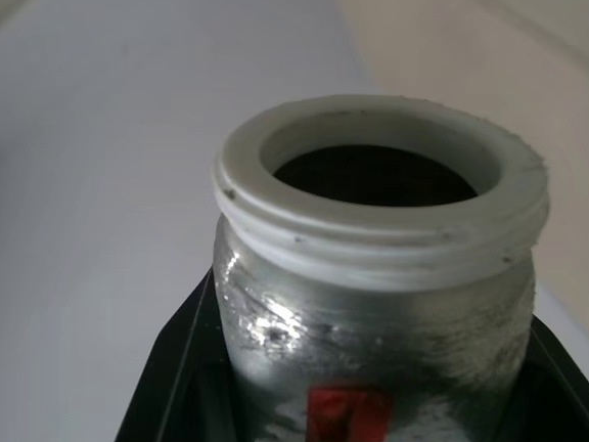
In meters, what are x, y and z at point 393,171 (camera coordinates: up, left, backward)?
(0.008, -0.017, -0.067)

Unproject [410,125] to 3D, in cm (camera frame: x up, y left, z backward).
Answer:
(1.5, -1.8, -6.3)

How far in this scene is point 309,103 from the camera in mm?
64

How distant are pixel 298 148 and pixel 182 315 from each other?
3.4 cm

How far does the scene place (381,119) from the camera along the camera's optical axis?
0.06m

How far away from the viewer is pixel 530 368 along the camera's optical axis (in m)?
0.06

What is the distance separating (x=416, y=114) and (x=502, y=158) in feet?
0.05

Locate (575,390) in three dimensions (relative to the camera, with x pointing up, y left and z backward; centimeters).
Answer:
(-2.6, -4.2, -5.9)

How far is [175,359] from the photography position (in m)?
0.06

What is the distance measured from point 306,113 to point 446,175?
2.5 cm

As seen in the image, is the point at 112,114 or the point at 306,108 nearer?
the point at 306,108

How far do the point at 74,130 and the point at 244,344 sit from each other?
0.90m

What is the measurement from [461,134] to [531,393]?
43mm

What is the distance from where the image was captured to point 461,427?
0.06m

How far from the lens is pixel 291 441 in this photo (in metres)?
0.06

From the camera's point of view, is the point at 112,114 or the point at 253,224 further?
the point at 112,114

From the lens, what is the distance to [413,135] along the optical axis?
0.06 metres

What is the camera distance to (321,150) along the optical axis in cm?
6.6

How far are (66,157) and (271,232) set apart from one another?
0.90 meters

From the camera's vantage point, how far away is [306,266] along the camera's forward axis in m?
0.05
